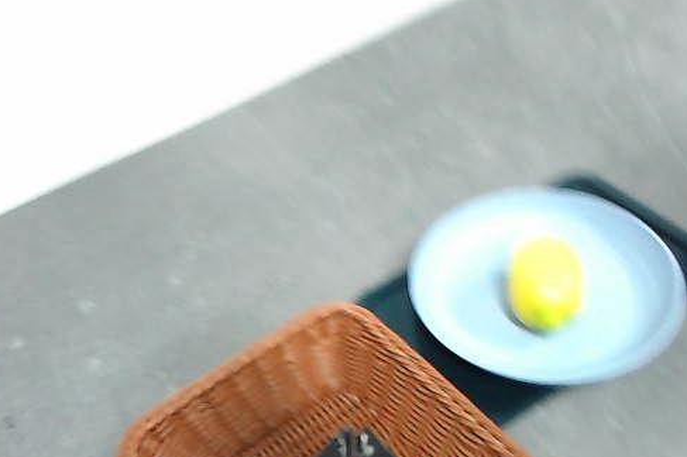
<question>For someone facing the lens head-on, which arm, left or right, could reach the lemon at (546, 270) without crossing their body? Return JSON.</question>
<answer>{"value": "left"}</answer>
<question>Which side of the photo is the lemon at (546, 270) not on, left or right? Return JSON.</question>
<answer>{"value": "left"}</answer>
